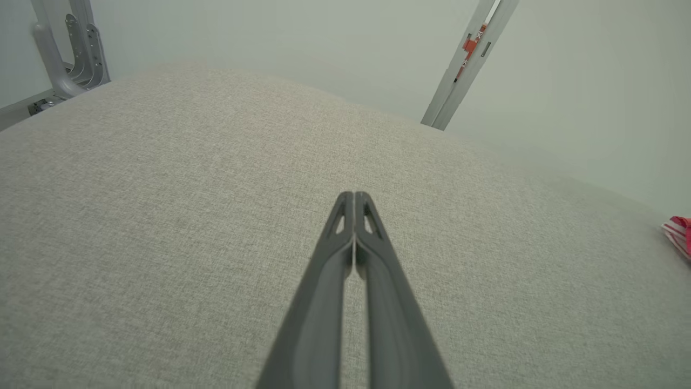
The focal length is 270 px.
Relative to the camera, pixel (565,300) sits at a depth of 22 cm.
From the viewpoint of this photo, pixel (218,73) is 39 cm away.
The scene depth at pixel (135,24) is 68 cm.
The range offset of pixel (408,120) beyond pixel (169,292) is 30 cm.
The actual distance between pixel (385,100) and pixel (565,300) is close to 62 cm.
The distance from the camera to pixel (385,100) comes out to 73 cm.
